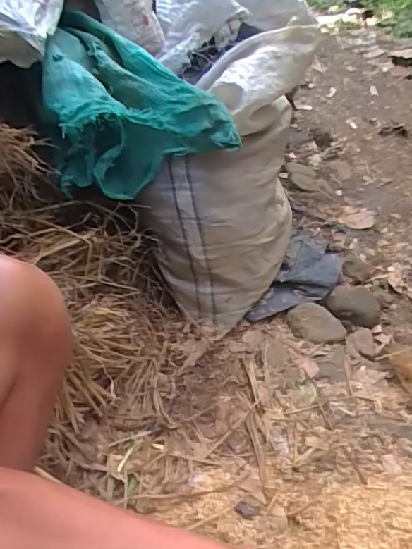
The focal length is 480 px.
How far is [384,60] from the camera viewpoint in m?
1.734

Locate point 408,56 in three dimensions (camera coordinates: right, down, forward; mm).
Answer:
(724, -783, 1720)

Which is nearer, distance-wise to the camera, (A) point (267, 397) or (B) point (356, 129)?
(A) point (267, 397)

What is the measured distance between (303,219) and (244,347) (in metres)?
0.383

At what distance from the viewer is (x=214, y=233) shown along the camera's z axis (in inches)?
30.47

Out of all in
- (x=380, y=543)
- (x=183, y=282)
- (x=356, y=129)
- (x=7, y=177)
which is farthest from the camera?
(x=356, y=129)

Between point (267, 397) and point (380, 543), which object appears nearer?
point (380, 543)

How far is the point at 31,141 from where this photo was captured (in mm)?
625

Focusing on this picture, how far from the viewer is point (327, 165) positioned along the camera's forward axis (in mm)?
1243

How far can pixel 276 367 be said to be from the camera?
0.811 m

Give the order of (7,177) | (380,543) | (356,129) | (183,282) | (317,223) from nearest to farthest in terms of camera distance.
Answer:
(380,543)
(7,177)
(183,282)
(317,223)
(356,129)

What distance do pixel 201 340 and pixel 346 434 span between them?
270mm

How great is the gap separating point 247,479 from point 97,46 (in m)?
0.700

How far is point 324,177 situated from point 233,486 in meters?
0.796

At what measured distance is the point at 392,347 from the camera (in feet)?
2.813

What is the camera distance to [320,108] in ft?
4.978

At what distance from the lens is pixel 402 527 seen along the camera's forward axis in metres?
0.625

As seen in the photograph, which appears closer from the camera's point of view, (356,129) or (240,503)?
(240,503)

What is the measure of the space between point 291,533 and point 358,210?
27.72 inches

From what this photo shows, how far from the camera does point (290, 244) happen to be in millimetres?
957

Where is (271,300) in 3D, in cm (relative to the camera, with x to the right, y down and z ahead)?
(12.0, 4.8, 88.4)

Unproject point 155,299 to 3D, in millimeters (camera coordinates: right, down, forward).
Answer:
(-87, 44, 837)

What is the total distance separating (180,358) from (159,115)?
1.259 ft
